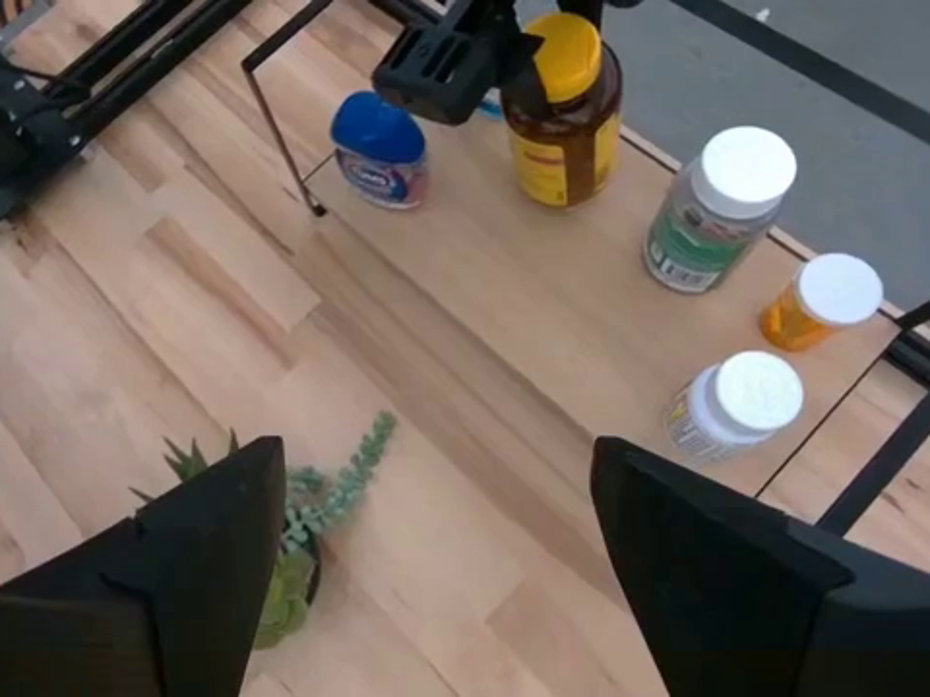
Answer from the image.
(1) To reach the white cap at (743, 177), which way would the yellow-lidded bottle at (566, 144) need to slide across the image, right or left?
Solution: right
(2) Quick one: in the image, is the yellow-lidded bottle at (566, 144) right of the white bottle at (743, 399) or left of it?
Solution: left
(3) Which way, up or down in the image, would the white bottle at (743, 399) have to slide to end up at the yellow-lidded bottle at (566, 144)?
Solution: up
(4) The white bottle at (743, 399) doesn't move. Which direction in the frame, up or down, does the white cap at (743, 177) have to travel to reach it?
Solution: down
